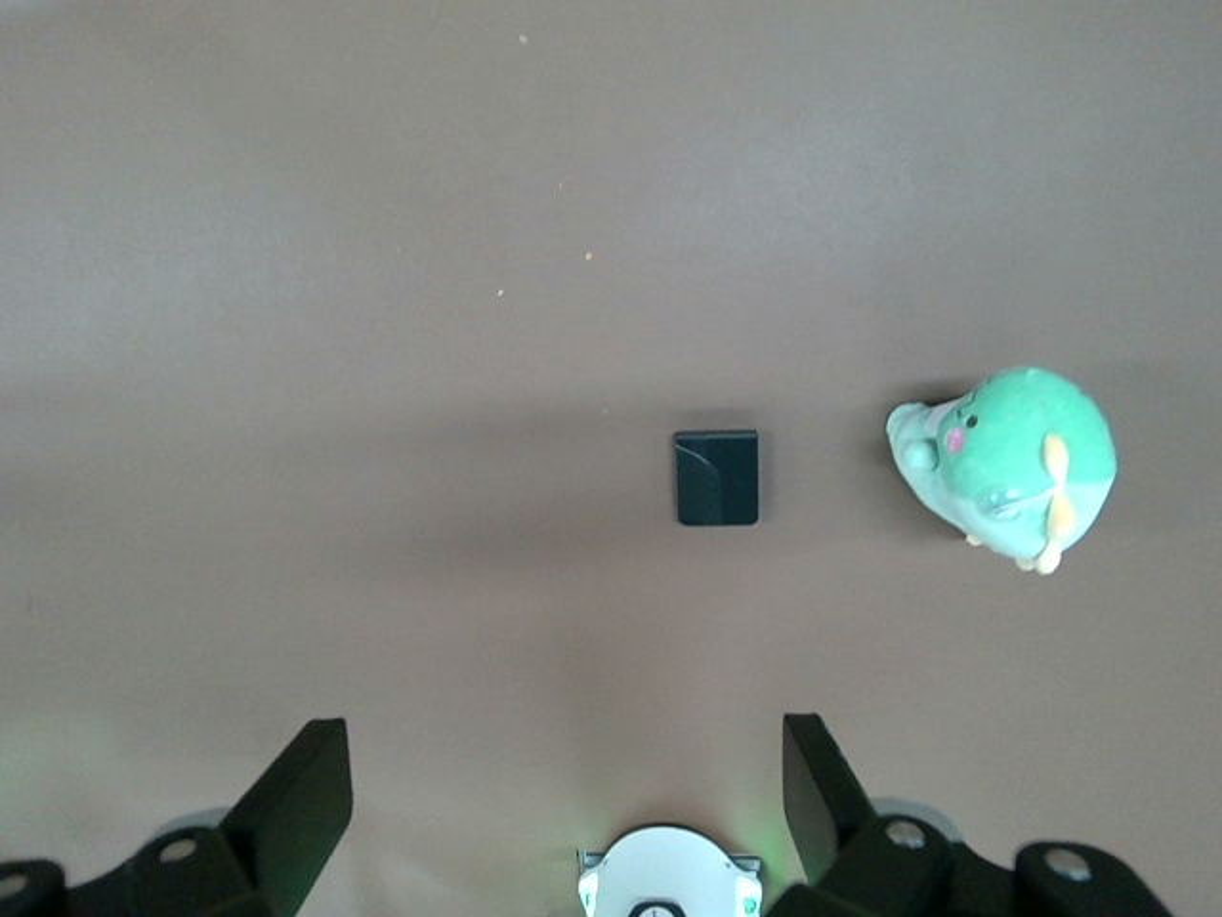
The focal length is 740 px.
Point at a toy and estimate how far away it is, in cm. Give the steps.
Position in the image: (1012, 459)
Opposite edges: (950, 402), (1091, 522)
Size in pixels = sqrt((1091 - 950)^2 + (522 - 402)^2) = 185 px
Actual size ≈ 11.3 cm
Distance from the camera = focal length * actual size / size in pixels = 740 * 11.3 / 185 = 45.2 cm
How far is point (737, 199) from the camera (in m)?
0.60
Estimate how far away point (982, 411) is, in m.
0.47
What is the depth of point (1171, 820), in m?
0.68
